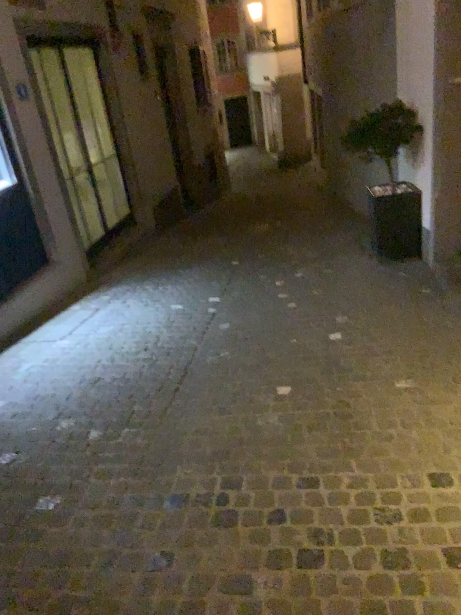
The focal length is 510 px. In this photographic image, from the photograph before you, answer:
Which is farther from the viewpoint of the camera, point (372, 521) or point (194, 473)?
point (194, 473)

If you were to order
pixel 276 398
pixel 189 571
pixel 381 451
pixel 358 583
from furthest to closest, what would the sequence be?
1. pixel 276 398
2. pixel 381 451
3. pixel 189 571
4. pixel 358 583

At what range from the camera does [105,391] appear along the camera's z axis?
3.33m

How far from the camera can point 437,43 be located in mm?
4113

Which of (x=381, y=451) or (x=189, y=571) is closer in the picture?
(x=189, y=571)

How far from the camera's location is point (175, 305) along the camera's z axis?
4.91 m

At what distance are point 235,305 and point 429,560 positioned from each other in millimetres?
3150

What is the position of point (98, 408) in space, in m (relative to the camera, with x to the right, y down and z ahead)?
(-0.79, 0.65, 3.12)

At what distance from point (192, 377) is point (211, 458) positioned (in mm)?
971

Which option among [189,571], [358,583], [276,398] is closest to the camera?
[358,583]

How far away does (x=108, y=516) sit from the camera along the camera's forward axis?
2.20 m

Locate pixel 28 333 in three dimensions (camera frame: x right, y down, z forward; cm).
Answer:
(-180, 30, 461)

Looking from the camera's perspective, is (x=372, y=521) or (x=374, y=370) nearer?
(x=372, y=521)

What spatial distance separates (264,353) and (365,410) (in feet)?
3.49

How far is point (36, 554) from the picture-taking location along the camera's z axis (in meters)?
2.03

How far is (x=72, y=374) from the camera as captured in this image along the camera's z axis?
362cm

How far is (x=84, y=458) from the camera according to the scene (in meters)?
2.63

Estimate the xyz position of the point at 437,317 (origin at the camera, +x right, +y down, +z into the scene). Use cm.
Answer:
(150, 12, 371)

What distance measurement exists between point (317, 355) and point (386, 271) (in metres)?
1.86

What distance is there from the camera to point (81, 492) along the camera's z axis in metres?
2.37

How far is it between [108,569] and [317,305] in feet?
9.45

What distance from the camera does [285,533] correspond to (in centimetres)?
194

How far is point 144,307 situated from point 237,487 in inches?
114
